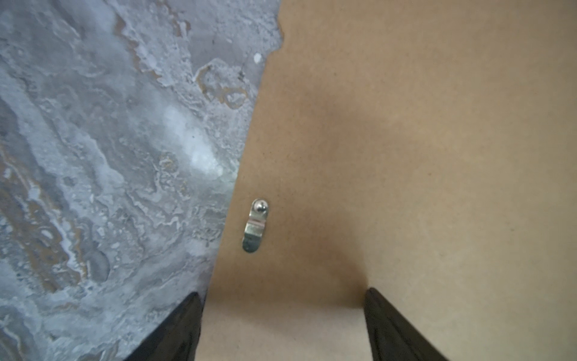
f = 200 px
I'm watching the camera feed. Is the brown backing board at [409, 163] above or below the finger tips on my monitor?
Above.
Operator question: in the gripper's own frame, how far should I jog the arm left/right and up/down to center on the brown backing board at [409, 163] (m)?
right: 0.056; up: 0.056
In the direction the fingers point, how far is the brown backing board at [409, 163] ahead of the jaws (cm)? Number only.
2.0
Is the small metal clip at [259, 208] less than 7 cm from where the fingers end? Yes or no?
Yes.
